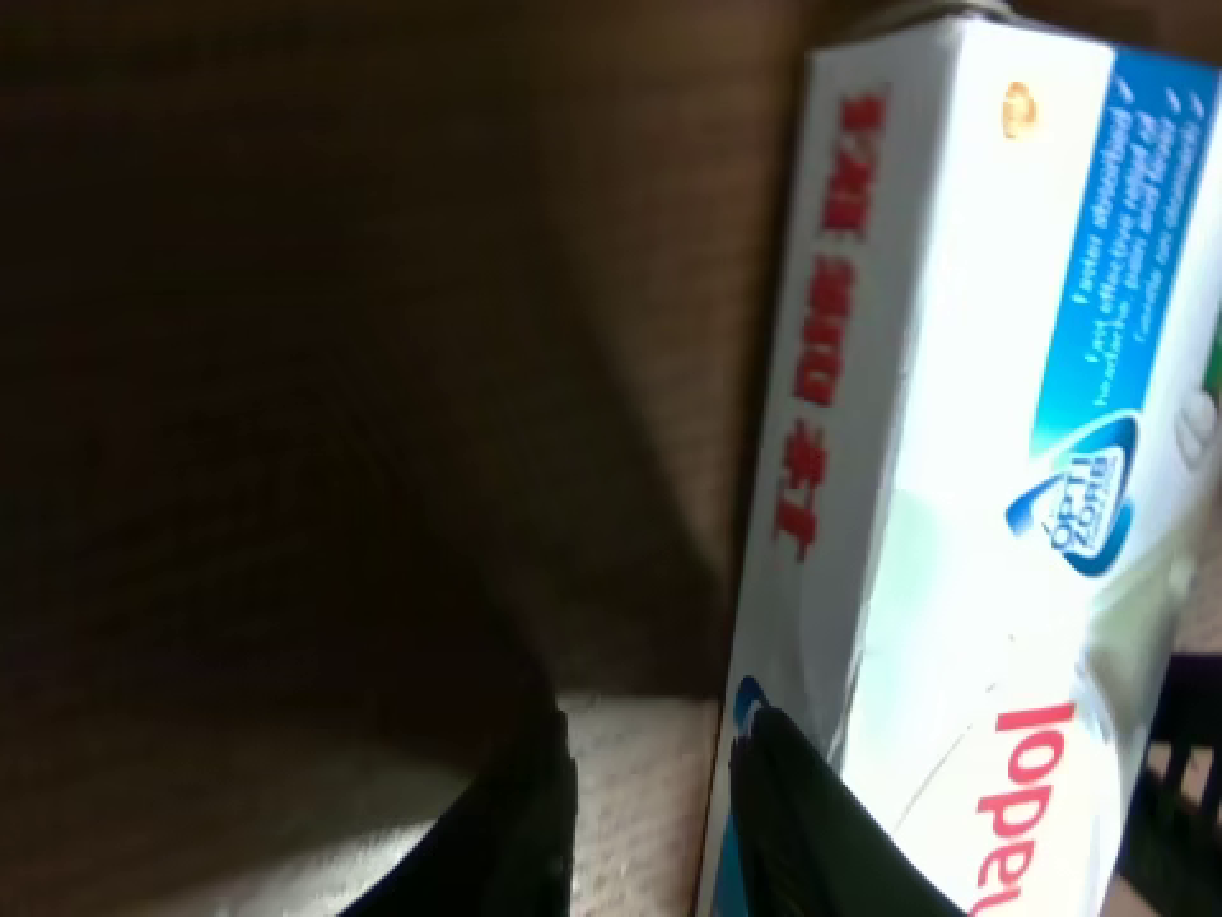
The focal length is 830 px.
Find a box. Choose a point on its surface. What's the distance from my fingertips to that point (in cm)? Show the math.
Where the fingertips would meet: pixel (640, 753), depth: about 9.5 cm
Box: pixel (1045, 174), depth: about 7.4 cm
Forward = object depth - fingertip depth = 7.4 - 9.5 = -2.1 cm
Right of the fingertips: about 3.7 cm
Down from the fingertips: about -5.9 cm
Total distance = sqrt(forward^2 + right^2 + down^2) = sqrt((-2.1)^2 + 3.7^2 + (-5.9)^2) = 7.3 cm
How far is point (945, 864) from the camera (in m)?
0.092
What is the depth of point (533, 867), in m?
0.075
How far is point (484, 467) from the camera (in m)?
0.084
